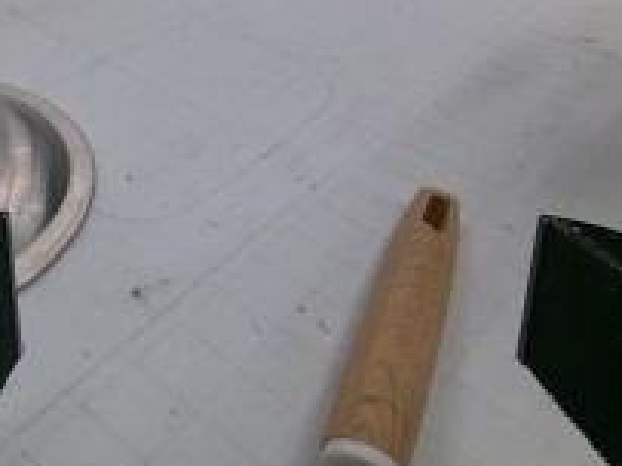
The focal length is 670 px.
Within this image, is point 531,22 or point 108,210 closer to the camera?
point 108,210

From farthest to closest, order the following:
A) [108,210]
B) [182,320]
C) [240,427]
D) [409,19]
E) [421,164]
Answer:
1. [409,19]
2. [421,164]
3. [108,210]
4. [182,320]
5. [240,427]

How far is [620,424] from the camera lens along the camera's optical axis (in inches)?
3.42

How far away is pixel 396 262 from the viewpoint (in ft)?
0.715

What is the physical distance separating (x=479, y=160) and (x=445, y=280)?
9.3 cm

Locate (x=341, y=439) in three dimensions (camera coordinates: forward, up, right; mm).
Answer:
(163, -49, 7)

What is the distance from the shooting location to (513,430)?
198mm

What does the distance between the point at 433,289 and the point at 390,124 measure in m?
0.115

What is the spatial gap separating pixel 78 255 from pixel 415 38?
236mm

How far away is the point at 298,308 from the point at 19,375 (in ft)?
0.287

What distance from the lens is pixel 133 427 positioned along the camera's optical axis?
0.570ft

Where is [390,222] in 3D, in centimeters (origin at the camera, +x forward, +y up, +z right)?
(25.5, 0.4, 2.8)

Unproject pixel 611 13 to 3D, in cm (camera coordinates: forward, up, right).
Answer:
(43.5, 13.4, 18.0)

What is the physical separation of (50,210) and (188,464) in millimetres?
105

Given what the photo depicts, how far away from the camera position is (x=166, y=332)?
0.198m

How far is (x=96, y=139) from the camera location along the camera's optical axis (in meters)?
0.261

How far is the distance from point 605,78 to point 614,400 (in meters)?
0.319

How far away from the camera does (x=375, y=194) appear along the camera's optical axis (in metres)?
0.265

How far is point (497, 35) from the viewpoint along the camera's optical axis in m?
0.388

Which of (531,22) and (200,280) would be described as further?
(531,22)

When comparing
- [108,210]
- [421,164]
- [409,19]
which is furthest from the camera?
[409,19]

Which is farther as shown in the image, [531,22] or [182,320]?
[531,22]

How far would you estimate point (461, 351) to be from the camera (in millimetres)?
215
